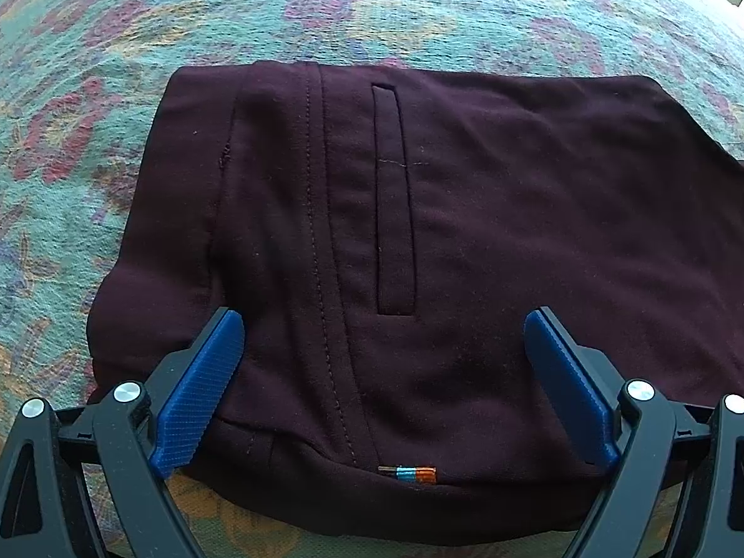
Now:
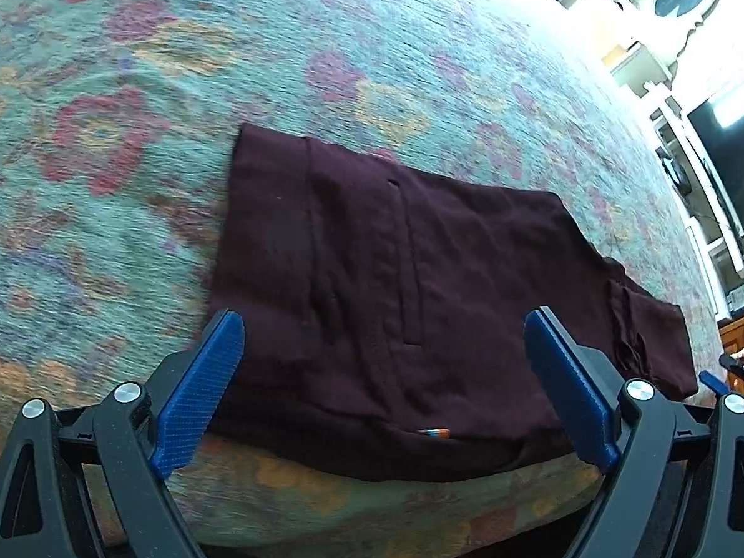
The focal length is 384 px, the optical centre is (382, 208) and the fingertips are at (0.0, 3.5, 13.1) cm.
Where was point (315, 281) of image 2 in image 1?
[219, 227]
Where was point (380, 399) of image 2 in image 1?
[317, 407]
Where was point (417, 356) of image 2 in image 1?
[403, 331]
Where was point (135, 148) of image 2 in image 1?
[86, 129]
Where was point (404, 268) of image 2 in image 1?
[387, 193]
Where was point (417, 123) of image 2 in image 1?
[438, 26]
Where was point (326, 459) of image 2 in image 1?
[244, 492]
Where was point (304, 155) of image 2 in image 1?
[241, 77]
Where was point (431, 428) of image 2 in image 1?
[405, 464]
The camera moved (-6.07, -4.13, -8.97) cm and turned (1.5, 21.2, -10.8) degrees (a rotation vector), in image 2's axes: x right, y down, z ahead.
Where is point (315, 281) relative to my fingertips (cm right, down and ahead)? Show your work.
Same point in image 1: (219, 227)
Lens distortion: small
Without the rotation = (219, 227) rotated by (-1.5, -21.2, 10.8) degrees = (7, 188)
Parallax in x = 7 - 315 = -308 px
Pixels from centre = 7 - 382 = -375 px
Depth = (focal length · move right - pixels from centre · move ahead) / parallax = (384 · (-6.07) - (-375) · (-8.97)) / (-308) = (-2330.88 - 3363.75) / (-308) = -5694.63 / (-308) = 18.5 cm
Right of the camera = (x - centre x) · depth / focal length = (315 - 382) · 18.5 / 384 = -3.2 cm
Down from the camera = (y - centre y) · depth / focal length = (281 - 208) · 18.5 / 384 = 3.5 cm
From the fingertips = (right, down, depth) - fingertips = (-3.2, 3.5, 18.5) - (0.0, 3.5, 13.1) = (-3.2, 0.0, 5.4) cm
If I closed now, would that point be between the fingertips? no
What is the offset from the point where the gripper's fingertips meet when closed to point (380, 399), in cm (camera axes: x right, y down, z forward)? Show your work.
Same point in image 1: (317, 407)
Lens distortion: large, but it mostly cancels out here
Without the rotation = (317, 407) rotated by (-1.5, -21.2, 10.8) degrees = (104, 422)
Parallax in x = 104 - 380 = -276 px
Pixels from centre = 104 - 382 = -278 px
Depth = (focal length · move right - pixels from centre · move ahead) / parallax = (384 · (-6.07) - (-278) · (-8.97)) / (-276) = (-2330.88 - 2493.66) / (-276) = -4824.54 / (-276) = 17.5 cm
Right of the camera ≈ -0.1 cm
Down from the camera ≈ 9.5 cm
From the fingertips = (right, down, depth) - fingertips = (-0.1, 9.5, 17.5) - (0.0, 3.5, 13.1) = (-0.1, 6.0, 4.4) cm
If I closed now, would that point be between the fingertips? no
